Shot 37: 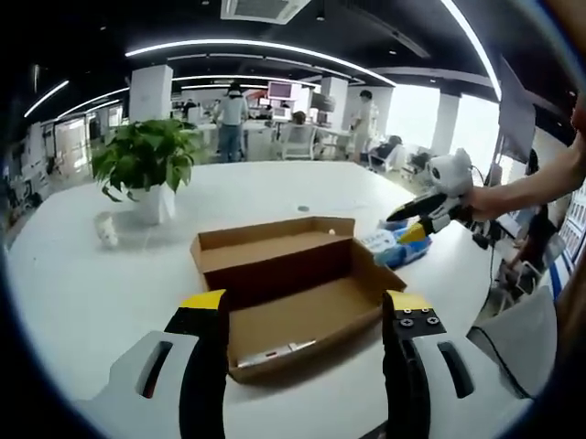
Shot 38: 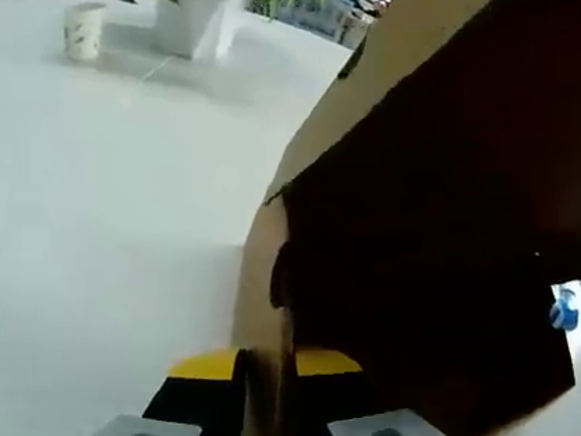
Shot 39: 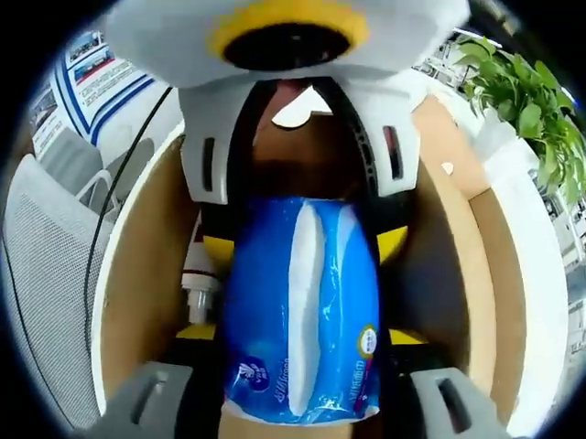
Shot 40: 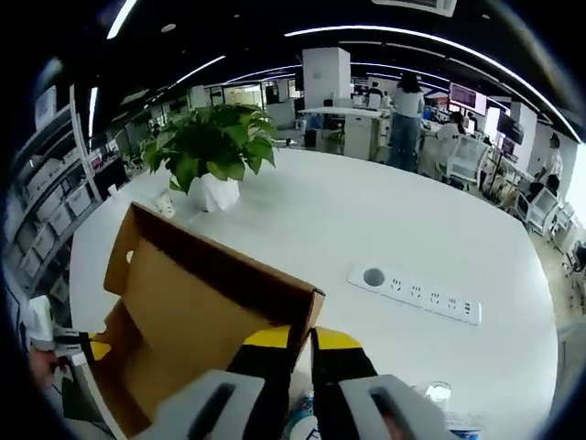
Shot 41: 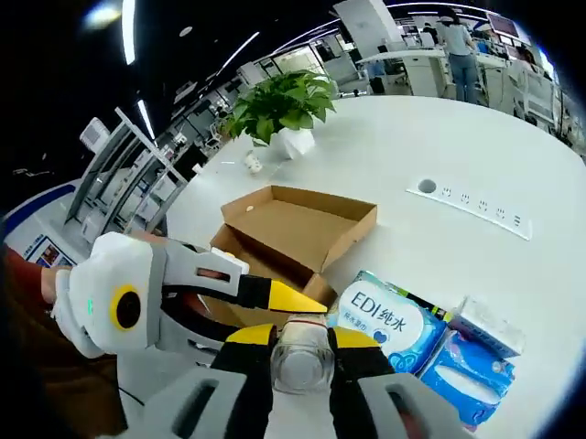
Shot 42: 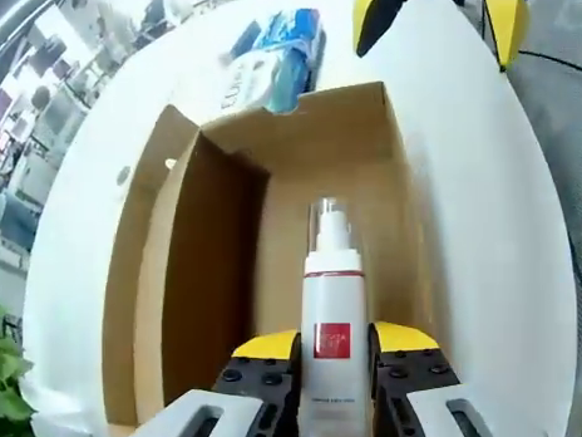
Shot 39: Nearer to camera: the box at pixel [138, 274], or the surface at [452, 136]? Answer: The box at pixel [138, 274].
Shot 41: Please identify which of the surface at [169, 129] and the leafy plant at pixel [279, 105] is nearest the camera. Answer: The leafy plant at pixel [279, 105].
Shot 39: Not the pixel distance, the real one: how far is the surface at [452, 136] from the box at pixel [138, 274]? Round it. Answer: Roughly 0.2 metres.
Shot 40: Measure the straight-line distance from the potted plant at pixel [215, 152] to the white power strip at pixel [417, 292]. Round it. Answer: Roughly 0.5 metres.
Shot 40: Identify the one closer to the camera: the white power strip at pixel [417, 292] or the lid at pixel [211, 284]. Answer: The lid.
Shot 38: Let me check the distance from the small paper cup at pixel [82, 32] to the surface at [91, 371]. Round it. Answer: Roughly 0.4 metres.
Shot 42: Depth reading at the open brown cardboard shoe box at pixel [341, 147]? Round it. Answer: Roughly 0.2 metres.
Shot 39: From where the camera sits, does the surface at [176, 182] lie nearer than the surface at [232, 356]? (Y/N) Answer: N.
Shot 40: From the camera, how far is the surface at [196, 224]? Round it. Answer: Roughly 0.5 metres.
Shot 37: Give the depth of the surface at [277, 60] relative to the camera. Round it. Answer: Roughly 4.3 metres.
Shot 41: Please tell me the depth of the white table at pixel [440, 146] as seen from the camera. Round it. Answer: Roughly 0.4 metres.
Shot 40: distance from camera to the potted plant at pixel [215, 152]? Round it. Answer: Roughly 0.4 metres.
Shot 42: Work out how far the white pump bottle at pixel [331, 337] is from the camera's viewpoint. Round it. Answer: Roughly 0.1 metres.
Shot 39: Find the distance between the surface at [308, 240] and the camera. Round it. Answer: Roughly 0.1 metres.
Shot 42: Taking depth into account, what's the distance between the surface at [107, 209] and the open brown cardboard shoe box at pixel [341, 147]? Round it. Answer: Roughly 0.4 metres.
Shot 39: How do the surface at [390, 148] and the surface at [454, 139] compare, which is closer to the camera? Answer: The surface at [390, 148].
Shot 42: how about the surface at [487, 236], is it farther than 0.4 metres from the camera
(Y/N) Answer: N.
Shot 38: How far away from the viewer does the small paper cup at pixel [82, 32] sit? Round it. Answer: Roughly 0.3 metres.
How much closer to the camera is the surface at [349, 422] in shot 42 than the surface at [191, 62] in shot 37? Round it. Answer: 3.5 metres.
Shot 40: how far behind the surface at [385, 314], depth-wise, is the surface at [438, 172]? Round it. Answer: Roughly 1.6 metres.
